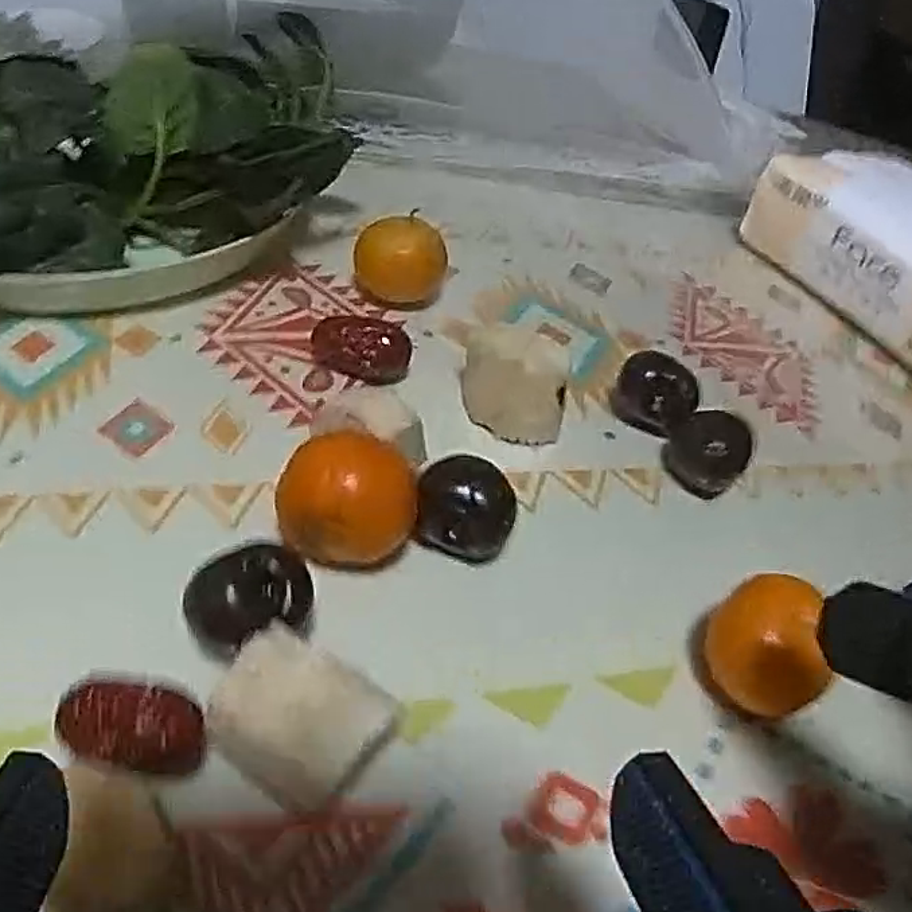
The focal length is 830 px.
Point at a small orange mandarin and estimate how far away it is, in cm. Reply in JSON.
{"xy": [345, 492], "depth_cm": 19.1}
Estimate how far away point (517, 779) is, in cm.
17.8
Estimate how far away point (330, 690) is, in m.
0.157
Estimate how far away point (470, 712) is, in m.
0.189
